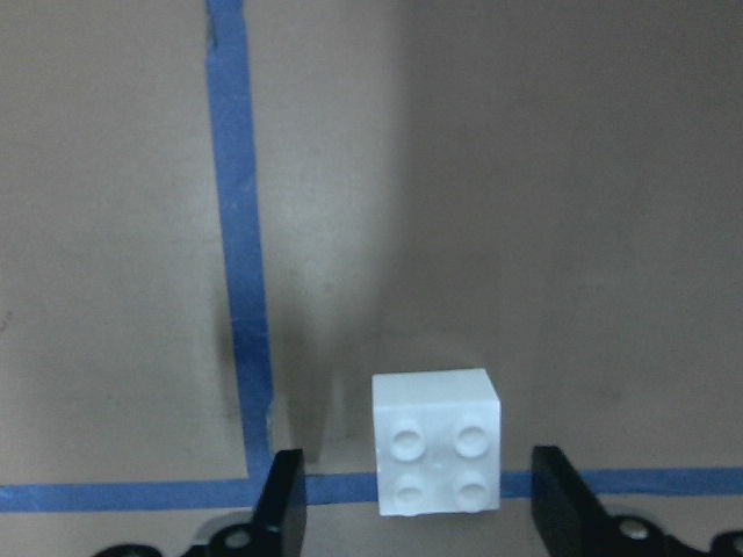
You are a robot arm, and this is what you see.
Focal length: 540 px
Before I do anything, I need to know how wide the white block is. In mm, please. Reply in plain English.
Around 31 millimetres, I'd say.
